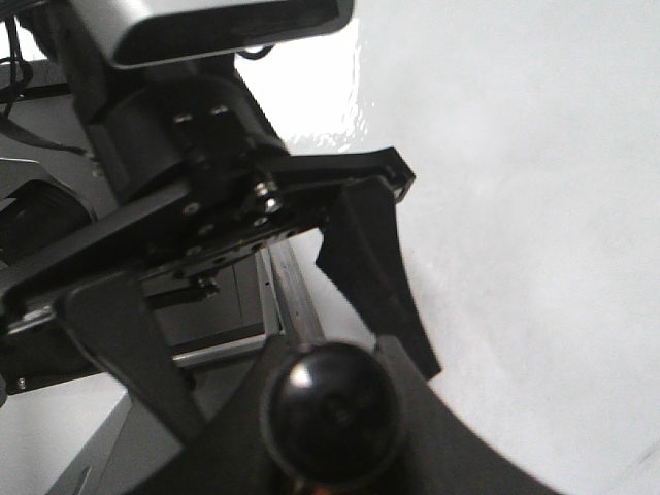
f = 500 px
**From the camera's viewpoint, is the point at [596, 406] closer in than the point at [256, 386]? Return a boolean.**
false

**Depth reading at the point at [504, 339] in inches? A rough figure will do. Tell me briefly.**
Around 10 inches.

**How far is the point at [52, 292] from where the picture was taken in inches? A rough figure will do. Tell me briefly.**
Roughly 6 inches from the viewpoint.

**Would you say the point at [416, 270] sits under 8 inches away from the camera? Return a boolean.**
false

